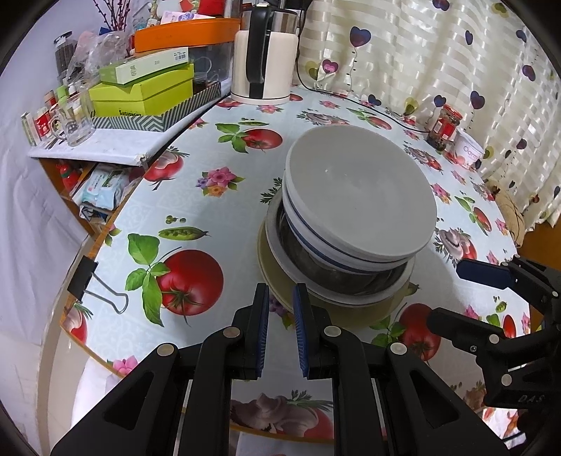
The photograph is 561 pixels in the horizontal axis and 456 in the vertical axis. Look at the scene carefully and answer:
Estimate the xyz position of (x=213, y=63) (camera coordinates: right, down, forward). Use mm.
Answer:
(-181, -476, 437)

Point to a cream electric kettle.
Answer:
(265, 66)

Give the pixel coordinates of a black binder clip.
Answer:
(83,276)

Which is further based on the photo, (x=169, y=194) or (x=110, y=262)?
(x=169, y=194)

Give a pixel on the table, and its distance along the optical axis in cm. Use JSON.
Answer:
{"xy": [196, 210], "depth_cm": 23.3}

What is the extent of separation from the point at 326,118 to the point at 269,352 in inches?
17.58

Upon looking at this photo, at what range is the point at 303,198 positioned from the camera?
11.2cm

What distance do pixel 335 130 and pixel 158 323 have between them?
21.7 centimetres

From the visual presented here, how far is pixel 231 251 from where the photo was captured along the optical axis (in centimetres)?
20.9

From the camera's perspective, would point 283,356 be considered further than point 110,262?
No

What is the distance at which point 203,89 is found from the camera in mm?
414

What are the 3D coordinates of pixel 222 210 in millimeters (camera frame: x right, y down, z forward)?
(-64, -29, 236)

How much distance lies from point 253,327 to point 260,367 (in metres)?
0.017

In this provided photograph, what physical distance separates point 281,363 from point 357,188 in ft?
0.485

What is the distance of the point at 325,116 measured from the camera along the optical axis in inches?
16.52

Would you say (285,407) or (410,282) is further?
(410,282)

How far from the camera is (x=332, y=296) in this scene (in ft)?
0.439

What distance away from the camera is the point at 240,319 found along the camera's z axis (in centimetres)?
9.0

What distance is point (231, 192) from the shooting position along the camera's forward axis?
0.253 meters

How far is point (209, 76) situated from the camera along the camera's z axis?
1.484ft
